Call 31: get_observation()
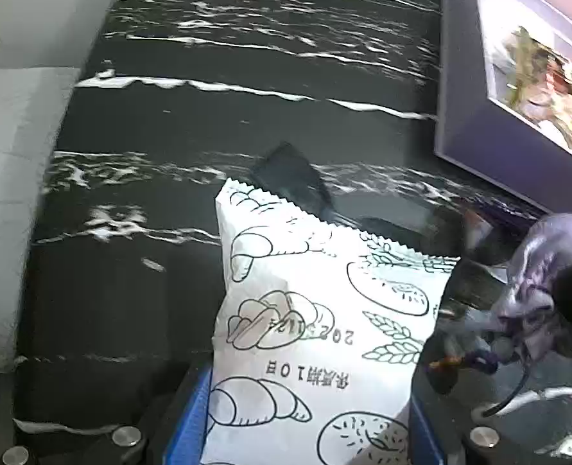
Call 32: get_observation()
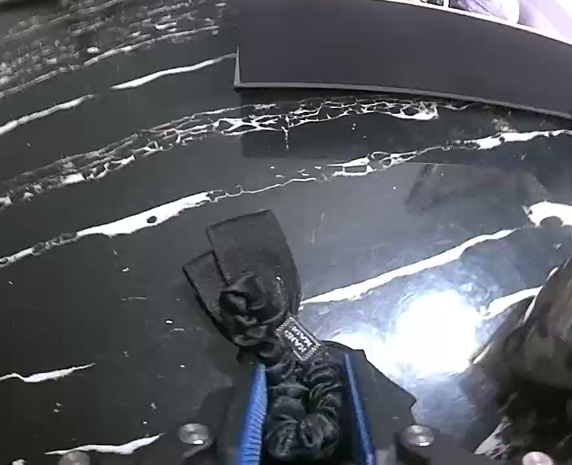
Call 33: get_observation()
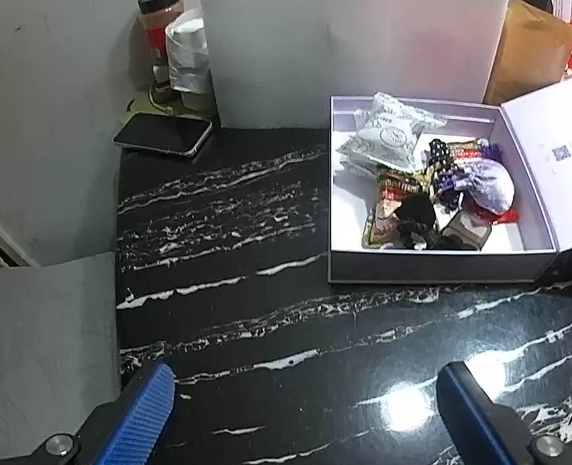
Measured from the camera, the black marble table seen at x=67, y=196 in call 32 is 16.2 centimeters away.
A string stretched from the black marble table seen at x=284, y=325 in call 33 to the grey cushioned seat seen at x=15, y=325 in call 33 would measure 66.2 centimeters.
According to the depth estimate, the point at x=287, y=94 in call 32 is 20.0 centimeters from the camera.
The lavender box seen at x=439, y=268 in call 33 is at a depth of 34.9 centimeters.
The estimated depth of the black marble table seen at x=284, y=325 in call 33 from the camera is 36.6 centimeters.
